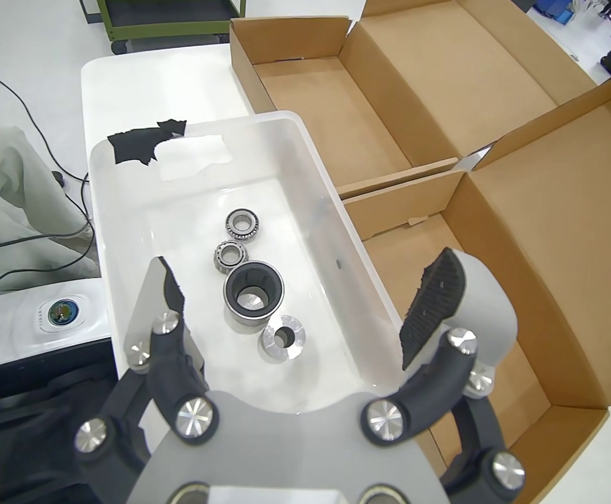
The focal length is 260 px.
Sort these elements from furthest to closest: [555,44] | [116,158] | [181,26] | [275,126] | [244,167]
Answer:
[181,26], [555,44], [244,167], [275,126], [116,158]

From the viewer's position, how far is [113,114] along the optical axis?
32.6 cm

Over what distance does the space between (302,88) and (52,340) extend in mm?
603

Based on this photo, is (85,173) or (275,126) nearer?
(275,126)

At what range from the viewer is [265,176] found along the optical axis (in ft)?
1.090

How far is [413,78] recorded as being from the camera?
1.174 feet

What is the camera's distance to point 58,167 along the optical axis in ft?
2.801

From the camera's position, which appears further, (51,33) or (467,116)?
(51,33)

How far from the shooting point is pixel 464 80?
356mm

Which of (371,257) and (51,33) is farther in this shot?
(51,33)

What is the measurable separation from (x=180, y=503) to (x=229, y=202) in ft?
0.983

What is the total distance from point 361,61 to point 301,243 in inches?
13.45

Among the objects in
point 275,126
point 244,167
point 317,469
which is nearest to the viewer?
point 317,469

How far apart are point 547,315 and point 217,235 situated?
392 millimetres

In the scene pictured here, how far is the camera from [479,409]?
0.076 m

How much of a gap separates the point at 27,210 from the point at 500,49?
3.308 ft

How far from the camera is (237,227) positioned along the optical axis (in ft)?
0.993

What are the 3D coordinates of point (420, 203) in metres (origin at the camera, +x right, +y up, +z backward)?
(0.144, 0.062, -0.318)

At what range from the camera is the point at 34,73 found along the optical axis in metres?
0.970

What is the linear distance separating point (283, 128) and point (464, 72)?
1.039 ft

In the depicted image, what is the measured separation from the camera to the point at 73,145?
2.946 ft

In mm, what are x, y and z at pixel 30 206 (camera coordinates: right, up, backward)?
(-637, 104, -533)

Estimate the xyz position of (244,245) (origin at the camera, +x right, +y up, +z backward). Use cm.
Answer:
(-7.4, 0.9, -30.1)
